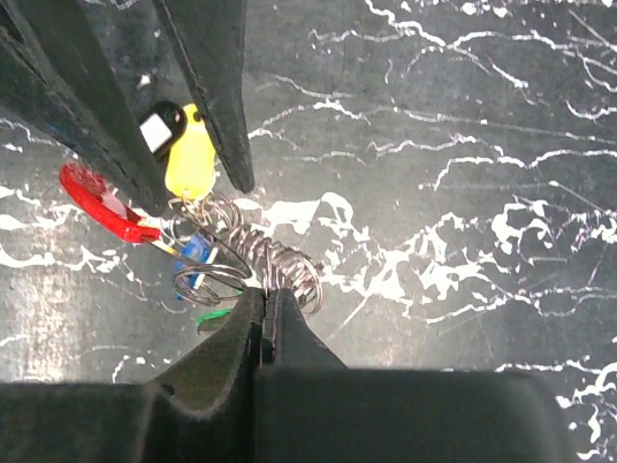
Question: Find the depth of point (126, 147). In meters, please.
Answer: 0.126 meters

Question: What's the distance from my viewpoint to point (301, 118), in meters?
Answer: 0.279 meters

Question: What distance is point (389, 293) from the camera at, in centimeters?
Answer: 29.4 centimeters

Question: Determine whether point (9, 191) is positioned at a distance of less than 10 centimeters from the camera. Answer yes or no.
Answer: no

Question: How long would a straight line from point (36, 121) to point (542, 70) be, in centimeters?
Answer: 30.9 centimeters

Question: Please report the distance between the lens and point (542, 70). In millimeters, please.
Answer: 321 millimeters

